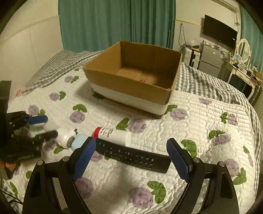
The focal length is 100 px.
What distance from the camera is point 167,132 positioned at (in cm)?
21.0

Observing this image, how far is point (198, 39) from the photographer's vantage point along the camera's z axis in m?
1.20

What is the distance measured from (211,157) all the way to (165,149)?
99 millimetres

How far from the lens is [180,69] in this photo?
0.37 meters

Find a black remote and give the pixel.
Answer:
(133, 155)

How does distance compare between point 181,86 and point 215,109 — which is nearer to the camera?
point 215,109

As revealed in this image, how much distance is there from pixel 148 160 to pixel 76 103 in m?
0.25

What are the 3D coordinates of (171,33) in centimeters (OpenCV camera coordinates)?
(76.8, -148.9, 142.4)

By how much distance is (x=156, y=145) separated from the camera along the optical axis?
0.19m

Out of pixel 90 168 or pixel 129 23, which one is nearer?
pixel 90 168

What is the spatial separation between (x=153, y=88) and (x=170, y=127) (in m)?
0.10

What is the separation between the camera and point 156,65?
0.32 meters

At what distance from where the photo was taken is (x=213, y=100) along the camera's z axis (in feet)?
0.80

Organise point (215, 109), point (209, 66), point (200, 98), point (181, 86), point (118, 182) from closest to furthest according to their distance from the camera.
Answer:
1. point (118, 182)
2. point (215, 109)
3. point (200, 98)
4. point (181, 86)
5. point (209, 66)

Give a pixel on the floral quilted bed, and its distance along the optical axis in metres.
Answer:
(205, 125), 0.208 metres

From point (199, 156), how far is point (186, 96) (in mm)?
181

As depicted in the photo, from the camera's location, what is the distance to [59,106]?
263mm

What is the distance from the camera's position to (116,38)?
1434 millimetres

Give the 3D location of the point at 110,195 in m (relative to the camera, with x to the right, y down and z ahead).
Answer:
(-0.036, 0.149, 0.130)

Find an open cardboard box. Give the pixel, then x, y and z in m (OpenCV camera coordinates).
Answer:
(131,74), at (0.002, -0.128, 0.346)
